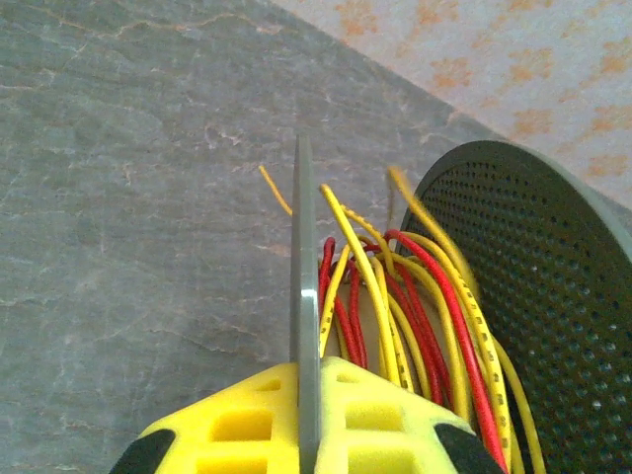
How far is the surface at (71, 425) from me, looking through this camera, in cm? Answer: 27.4
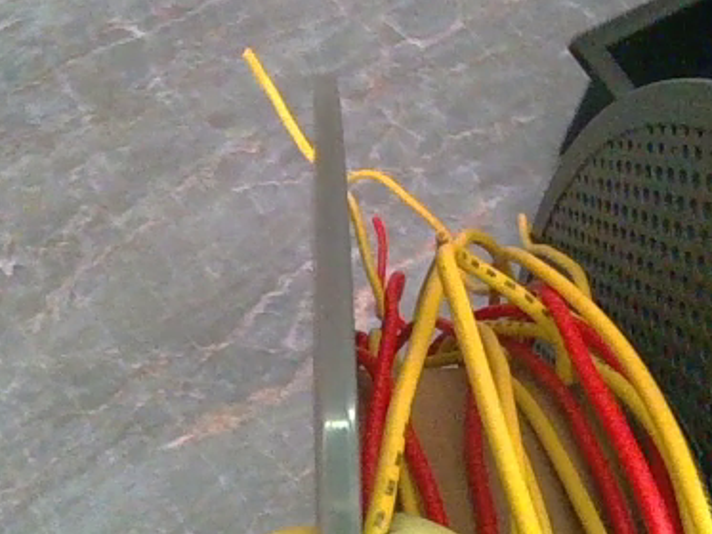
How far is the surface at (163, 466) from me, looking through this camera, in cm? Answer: 30.8
